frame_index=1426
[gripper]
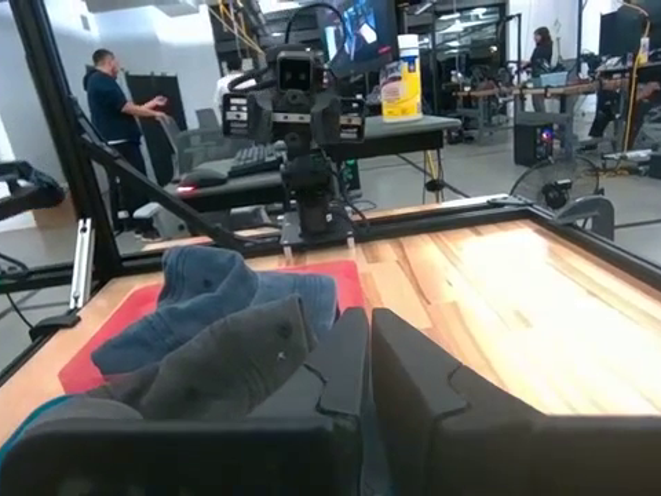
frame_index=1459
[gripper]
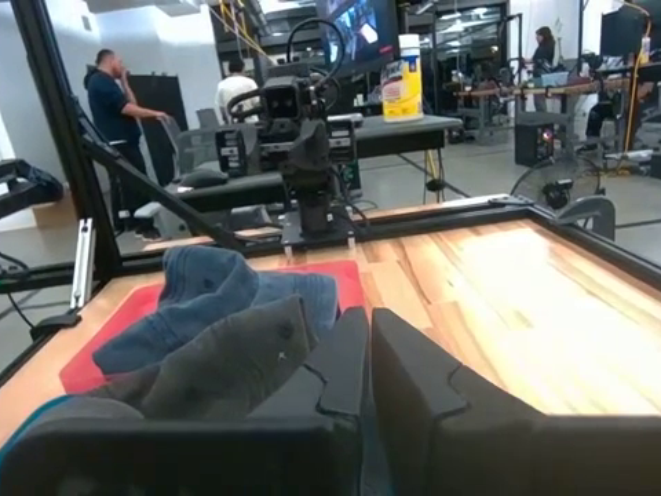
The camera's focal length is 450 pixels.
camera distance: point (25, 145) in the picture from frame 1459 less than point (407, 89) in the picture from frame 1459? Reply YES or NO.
NO.

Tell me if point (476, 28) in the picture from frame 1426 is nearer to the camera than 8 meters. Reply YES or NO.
YES.

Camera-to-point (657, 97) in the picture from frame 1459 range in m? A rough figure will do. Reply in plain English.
Roughly 3.2 meters from the viewpoint.

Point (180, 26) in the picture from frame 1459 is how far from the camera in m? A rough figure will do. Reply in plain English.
About 4.1 meters.

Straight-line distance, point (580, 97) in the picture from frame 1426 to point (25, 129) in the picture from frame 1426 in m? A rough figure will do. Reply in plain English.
The distance is about 4.7 meters.

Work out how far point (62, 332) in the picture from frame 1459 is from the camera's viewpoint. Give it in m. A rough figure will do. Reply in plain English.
0.6 meters from the camera.

